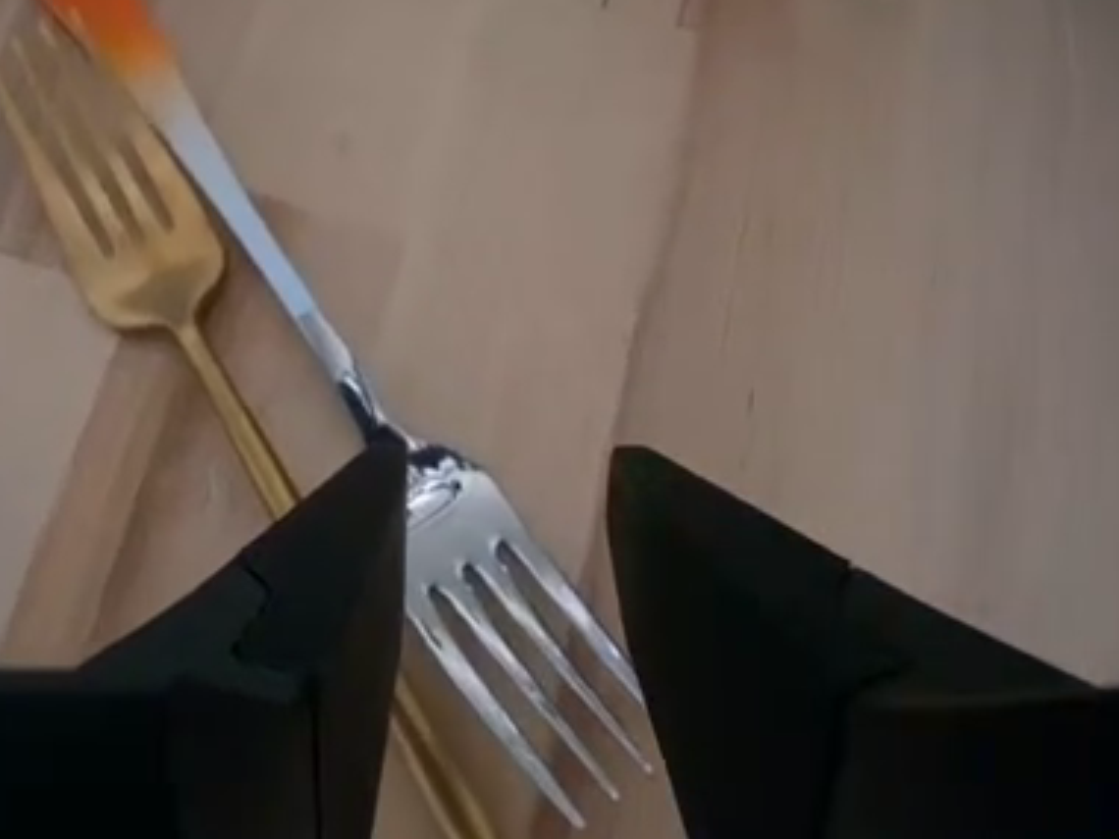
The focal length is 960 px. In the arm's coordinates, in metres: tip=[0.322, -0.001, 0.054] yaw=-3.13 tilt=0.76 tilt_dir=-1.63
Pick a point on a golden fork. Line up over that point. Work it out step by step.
Golden fork: at (145, 254)
Going straight down, the gripper lands at: (476, 579)
Gap right in the image ≈ -0.062 m
Gap up in the image ≈ 0.060 m
Image right, in the arm's axes = (cos(yaw), sin(yaw)) = (cos(-3.13), sin(-3.13)) = (-1.000, -0.012)
Image up, in the arm's axes = (-sin(yaw), cos(yaw)) = (0.012, -1.000)
Move = gap right × image right + gap up × image up = -0.062 × (-1.000, -0.012) + 0.060 × (0.012, -1.000) = (0.063, -0.059) m
New position = tip + move = (0.322, -0.001) + (0.063, -0.059) = (0.385, -0.060) m
Length of the move = √(0.063² + (-0.059)²) = 0.086 m
Already lined up (within 0.02 m)? 0.086 ≥ 0.02, so no
